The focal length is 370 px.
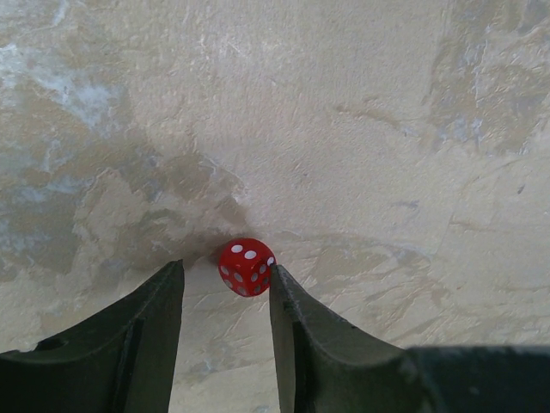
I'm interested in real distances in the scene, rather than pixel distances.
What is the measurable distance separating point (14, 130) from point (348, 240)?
0.472 feet

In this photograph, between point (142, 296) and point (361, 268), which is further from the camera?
point (361, 268)

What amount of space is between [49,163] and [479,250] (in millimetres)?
221

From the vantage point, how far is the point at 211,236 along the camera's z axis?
153 millimetres

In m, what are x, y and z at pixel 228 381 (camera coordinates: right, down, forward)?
(-0.025, 0.091, 0.189)

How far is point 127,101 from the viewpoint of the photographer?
0.402 ft

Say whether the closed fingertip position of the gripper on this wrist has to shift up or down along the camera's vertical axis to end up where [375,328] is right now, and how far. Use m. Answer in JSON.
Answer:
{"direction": "down", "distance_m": 0.043}

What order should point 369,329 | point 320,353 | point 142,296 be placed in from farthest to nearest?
1. point 369,329
2. point 142,296
3. point 320,353

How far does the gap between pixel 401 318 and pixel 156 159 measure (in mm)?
165

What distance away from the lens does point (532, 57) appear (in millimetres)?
179

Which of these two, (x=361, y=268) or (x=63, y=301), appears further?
(x=361, y=268)

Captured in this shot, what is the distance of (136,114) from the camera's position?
0.125 m

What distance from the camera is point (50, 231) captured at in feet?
0.422

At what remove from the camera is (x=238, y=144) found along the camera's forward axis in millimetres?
143

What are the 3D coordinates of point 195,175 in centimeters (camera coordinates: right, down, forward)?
(-3.1, -1.2, 14.1)

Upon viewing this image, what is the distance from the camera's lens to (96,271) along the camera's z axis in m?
0.141

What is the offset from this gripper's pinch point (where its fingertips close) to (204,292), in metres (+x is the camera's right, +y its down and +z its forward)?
(-0.012, 0.013, 0.016)

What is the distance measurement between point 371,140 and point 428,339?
14.2cm

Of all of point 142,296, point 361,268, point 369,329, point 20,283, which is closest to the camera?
point 142,296

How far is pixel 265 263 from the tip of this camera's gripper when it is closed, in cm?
1.7

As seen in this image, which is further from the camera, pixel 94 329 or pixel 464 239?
pixel 464 239

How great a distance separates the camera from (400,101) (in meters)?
0.162

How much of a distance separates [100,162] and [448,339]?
0.230 metres

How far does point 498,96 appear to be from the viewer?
0.181 meters

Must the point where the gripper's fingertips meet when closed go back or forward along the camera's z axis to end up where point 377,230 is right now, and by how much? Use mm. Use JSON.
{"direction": "forward", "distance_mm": 39}

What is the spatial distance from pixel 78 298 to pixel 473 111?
193 millimetres

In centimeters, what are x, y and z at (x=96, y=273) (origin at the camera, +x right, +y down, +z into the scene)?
(-7.1, 2.7, 14.1)
